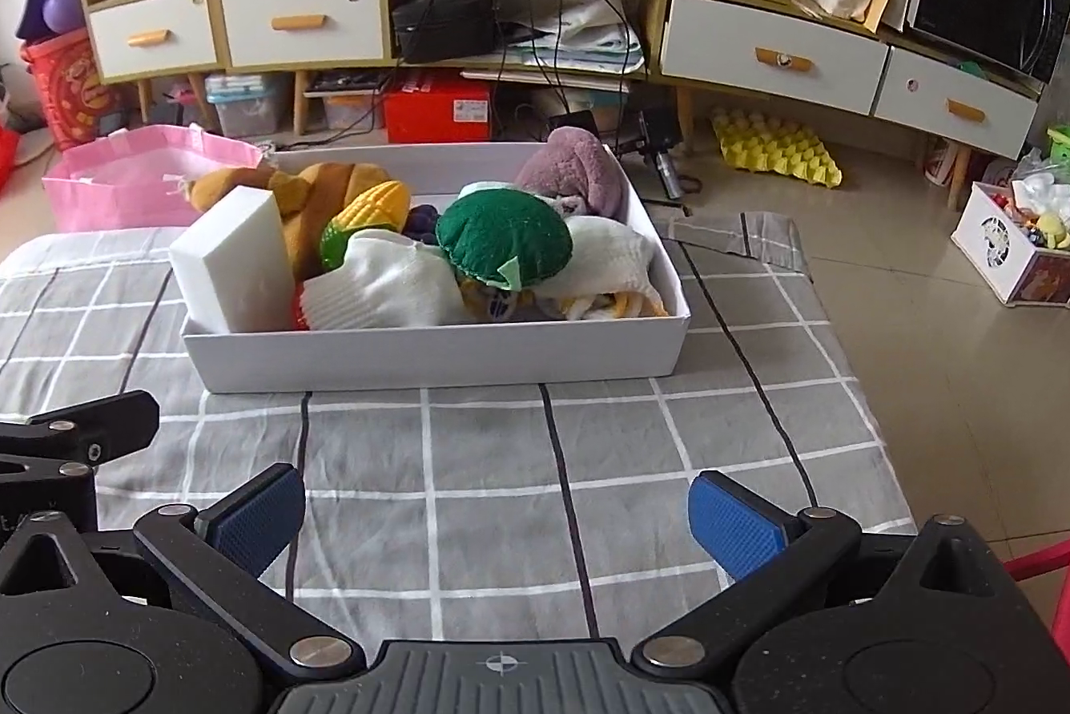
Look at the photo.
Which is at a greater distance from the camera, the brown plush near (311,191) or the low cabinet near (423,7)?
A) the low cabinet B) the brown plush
A
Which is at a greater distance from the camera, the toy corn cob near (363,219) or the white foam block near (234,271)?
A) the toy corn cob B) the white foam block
A
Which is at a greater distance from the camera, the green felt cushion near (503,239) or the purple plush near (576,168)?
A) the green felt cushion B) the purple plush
B
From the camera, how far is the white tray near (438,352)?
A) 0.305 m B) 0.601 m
A
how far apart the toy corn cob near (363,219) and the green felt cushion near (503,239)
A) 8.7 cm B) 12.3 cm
A
